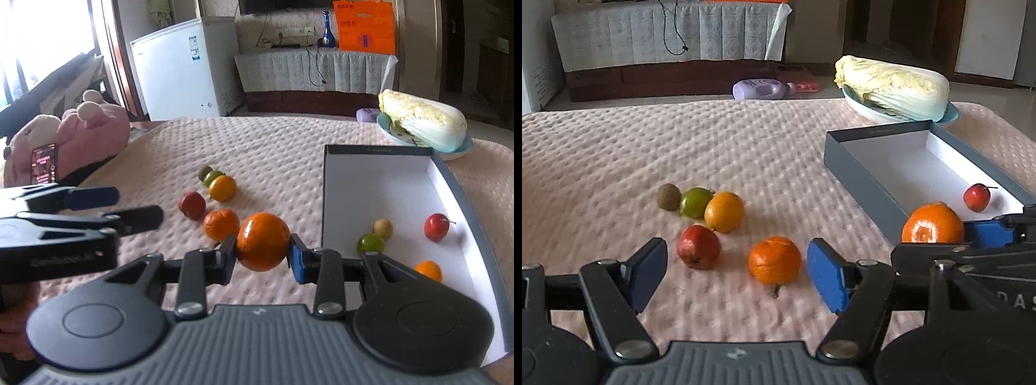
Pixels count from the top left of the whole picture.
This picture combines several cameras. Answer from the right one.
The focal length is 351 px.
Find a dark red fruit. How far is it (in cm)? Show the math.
Pixel: (698, 247)
Endpoints: (677, 240), (720, 254)
Size in pixels = √((720 - 677)² + (254 - 240)²) = 45 px
Real size ≈ 3.5 cm
Depth = focal length · real size / size in pixels = 351 · 3.5 / 45 = 27.3 cm
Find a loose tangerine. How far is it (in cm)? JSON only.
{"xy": [774, 260], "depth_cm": 24.5}
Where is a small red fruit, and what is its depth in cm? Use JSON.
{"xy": [977, 197], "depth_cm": 31.1}
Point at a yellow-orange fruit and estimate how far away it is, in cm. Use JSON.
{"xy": [724, 212], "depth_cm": 29.8}
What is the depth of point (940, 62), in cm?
244.3
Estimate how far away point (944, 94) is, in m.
0.469
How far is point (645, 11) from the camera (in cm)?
157.4
